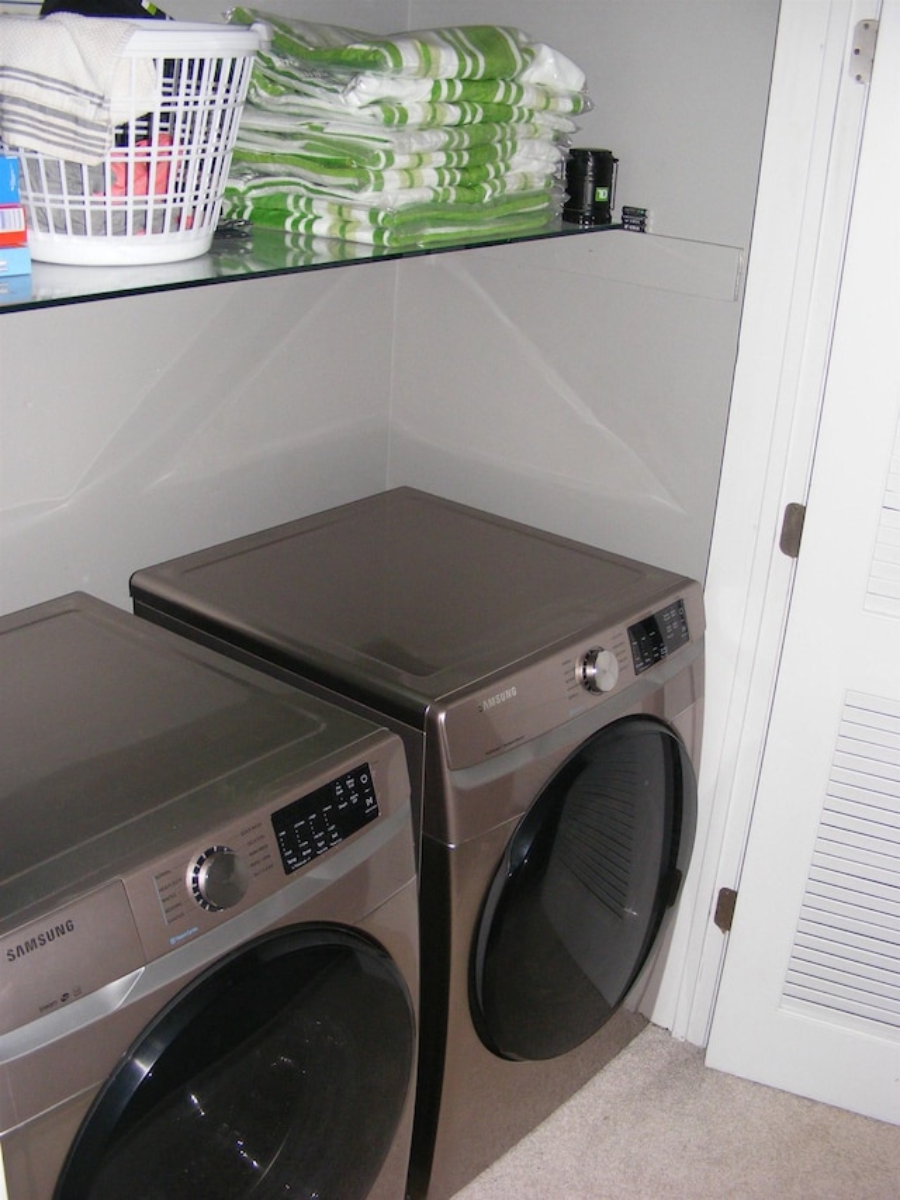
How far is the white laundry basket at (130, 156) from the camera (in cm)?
128.5
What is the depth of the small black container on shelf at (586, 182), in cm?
187.7
